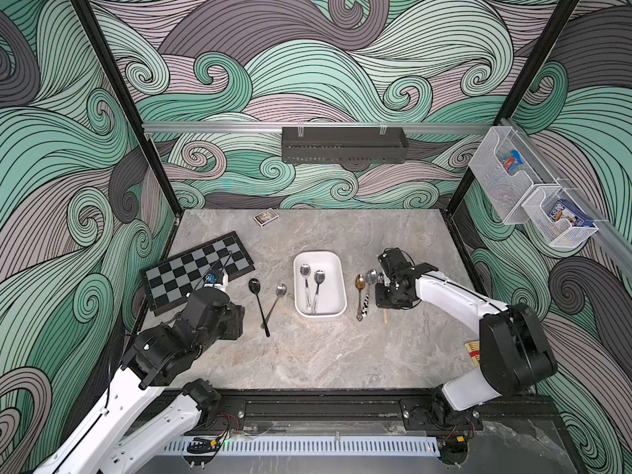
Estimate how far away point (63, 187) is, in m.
0.679
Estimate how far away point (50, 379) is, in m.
0.640
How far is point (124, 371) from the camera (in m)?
0.433
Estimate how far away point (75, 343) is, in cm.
71.2
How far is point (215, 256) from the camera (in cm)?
104.0
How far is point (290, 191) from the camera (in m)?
1.202
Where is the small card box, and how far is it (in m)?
(264, 217), 1.191 m
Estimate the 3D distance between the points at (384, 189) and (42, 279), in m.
1.123
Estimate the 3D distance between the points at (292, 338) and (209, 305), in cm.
46.2
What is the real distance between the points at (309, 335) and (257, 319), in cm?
17.3
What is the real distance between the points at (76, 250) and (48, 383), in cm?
30.2
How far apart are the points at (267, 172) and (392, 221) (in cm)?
56.0
